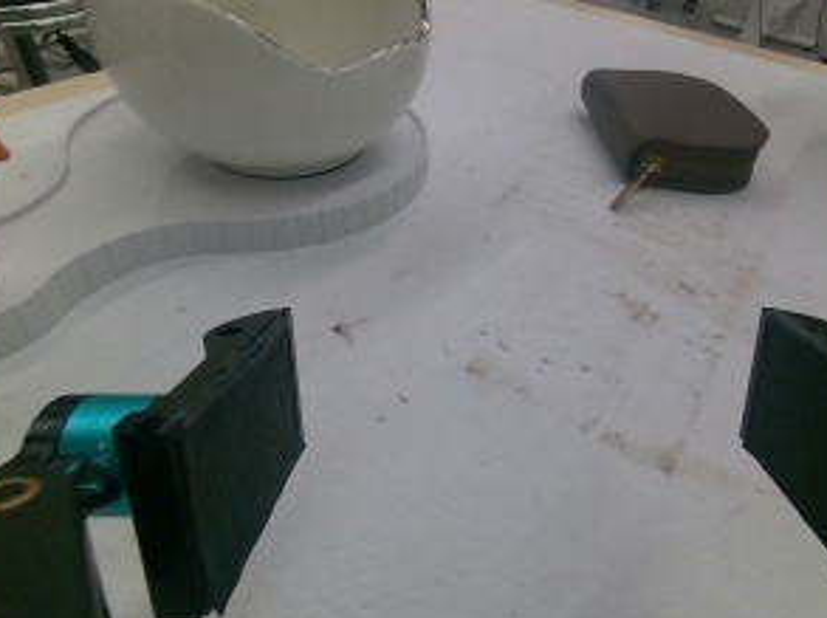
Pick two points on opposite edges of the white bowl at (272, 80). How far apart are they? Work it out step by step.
True size: about 11.6 cm
Edges: (117, 88), (416, 88)
Size in pixels = 416 - 117 = 299 px
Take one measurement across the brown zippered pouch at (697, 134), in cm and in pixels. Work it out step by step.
True size: about 9.6 cm
Edges: (591, 117), (764, 146)
Size in pixels = sqrt((764 - 591)^2 + (146 - 117)^2) = 175 px
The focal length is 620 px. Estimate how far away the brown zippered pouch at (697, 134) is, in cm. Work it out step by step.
Depth = focal length * true size / size in pixels = 620 * 9.6 / 175 = 34.0 cm
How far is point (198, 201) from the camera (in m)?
0.251
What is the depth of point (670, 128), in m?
0.320
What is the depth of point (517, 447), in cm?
18.9
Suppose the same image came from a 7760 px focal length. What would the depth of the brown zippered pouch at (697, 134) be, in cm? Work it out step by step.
Depth = focal length * true size / size in pixels = 7760 * 9.6 / 175 = 425.7 cm
